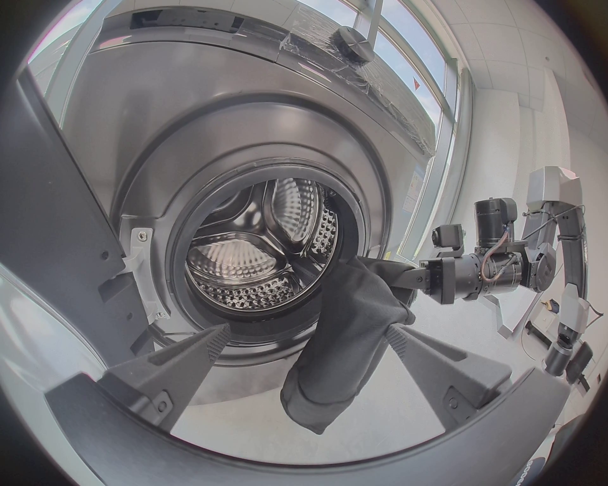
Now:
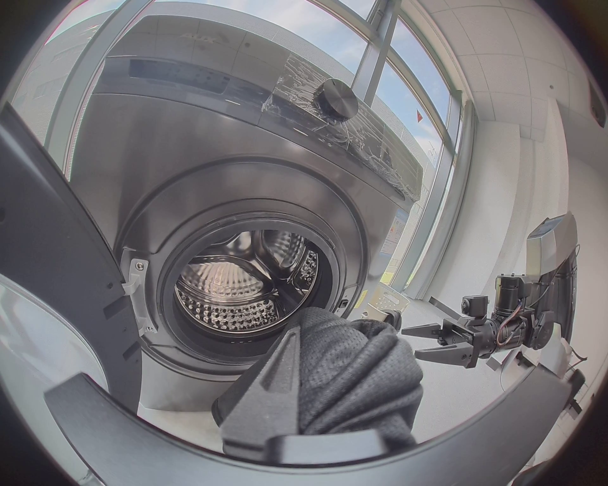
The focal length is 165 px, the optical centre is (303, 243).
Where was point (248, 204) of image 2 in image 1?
[267, 150]
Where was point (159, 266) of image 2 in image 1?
[166, 233]
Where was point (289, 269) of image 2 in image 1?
[301, 242]
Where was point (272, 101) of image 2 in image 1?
[290, 40]
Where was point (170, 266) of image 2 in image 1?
[179, 231]
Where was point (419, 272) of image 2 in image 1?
[426, 242]
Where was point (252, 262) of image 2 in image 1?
[263, 237]
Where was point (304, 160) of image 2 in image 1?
[324, 99]
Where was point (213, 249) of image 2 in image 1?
[221, 226]
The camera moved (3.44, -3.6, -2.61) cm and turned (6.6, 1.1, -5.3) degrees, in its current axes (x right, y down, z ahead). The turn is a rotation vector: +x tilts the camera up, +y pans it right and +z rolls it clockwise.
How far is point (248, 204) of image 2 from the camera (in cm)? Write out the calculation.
Match in image 1: (267, 150)
Lens distortion: too large to triangulate
Depth by eye ≈ 19.5 cm
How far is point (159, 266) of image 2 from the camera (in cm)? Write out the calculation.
Match in image 1: (166, 233)
Lens distortion: too large to triangulate
Depth by eye ≈ 16.5 cm
